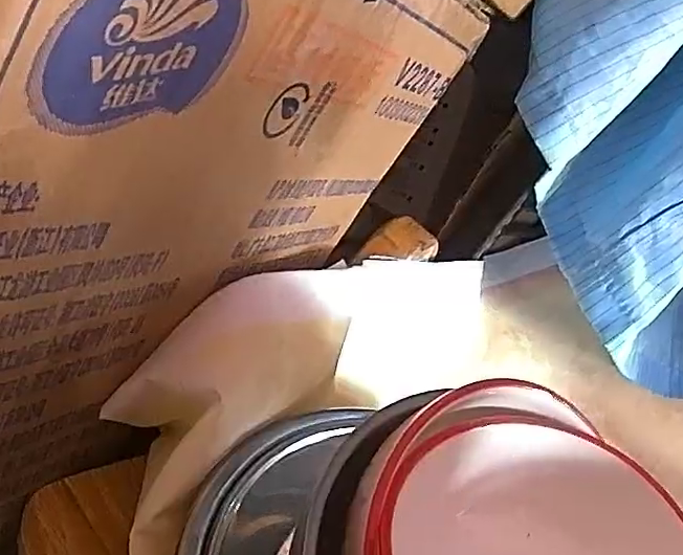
Q1. how much further back is the point at <664, 13> compared to the dark metal bowl at pixel <328, 532>
Round it.
A1. 0.11 m

Q2. how much further back is the point at <284, 353> compared to the point at <479, 539>
Round it.
A2. 0.06 m

Q3. how much further back is the wider steel bowl at pixel <223, 553> compared to the point at <52, 278>
Round it.
A3. 0.03 m

